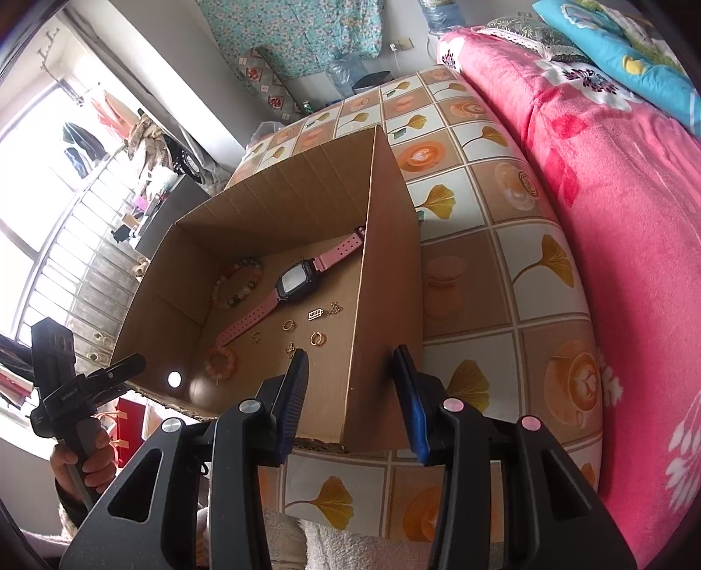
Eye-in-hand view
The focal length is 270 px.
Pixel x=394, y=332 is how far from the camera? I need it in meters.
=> Looks like 0.143 m.
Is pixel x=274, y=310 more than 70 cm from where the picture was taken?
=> no
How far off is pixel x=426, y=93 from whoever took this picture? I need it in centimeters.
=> Approximately 39.1 cm.
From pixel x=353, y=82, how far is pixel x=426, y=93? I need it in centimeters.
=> I'd say 149.4 cm.
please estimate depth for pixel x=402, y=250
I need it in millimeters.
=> The depth is 183 mm.
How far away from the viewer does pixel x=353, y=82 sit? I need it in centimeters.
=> 144.3 cm.
